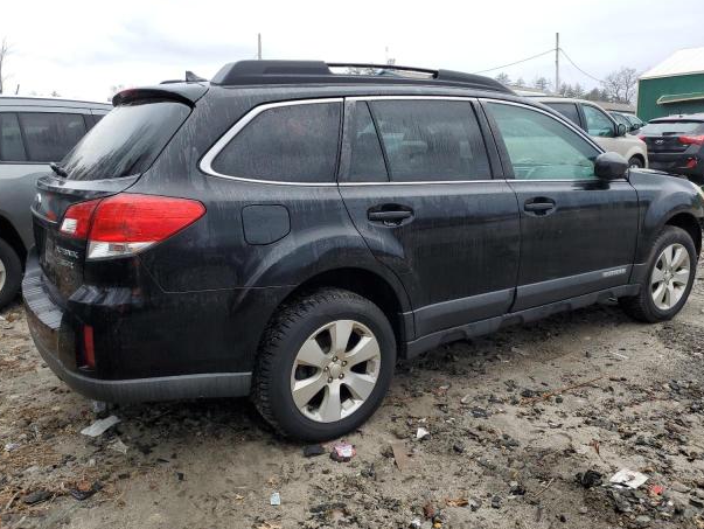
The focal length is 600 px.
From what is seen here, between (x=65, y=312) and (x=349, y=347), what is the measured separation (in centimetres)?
131

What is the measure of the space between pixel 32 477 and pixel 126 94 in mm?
1919

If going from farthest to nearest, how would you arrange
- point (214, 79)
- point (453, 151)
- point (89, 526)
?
1. point (453, 151)
2. point (214, 79)
3. point (89, 526)

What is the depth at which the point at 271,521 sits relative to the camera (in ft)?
8.08

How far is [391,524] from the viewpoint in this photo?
96.6 inches

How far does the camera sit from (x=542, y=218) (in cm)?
374

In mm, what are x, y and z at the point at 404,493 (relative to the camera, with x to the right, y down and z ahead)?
(231, 1007, 2656)

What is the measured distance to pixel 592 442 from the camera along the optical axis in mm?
3073

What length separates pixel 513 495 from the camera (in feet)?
8.64

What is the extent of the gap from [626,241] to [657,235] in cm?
46

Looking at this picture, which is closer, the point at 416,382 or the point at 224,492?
the point at 224,492

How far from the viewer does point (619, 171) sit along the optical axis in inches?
160

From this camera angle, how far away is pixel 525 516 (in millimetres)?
2500

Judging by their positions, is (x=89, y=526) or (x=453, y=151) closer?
(x=89, y=526)

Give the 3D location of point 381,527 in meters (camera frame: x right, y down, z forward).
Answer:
(0.12, 1.06, 2.44)

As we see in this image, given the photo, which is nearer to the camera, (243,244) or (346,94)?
(243,244)

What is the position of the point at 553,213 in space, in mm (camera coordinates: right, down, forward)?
(1273, -324, 3803)

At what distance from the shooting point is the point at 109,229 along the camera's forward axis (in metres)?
2.44

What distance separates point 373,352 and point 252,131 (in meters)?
1.23

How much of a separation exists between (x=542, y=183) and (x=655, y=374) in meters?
1.47

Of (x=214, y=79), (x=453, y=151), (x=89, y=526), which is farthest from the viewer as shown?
(x=453, y=151)

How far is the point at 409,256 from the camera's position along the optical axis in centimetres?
314

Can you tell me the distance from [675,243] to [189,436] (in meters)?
3.91
